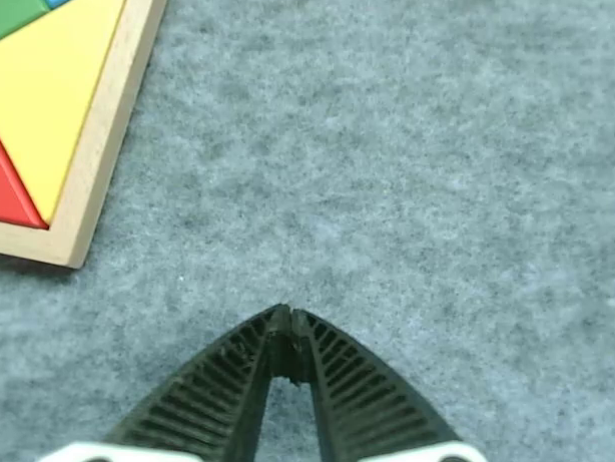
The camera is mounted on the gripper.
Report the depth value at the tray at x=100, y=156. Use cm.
14.8

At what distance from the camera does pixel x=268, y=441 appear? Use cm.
13.2

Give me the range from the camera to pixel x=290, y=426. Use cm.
13.2

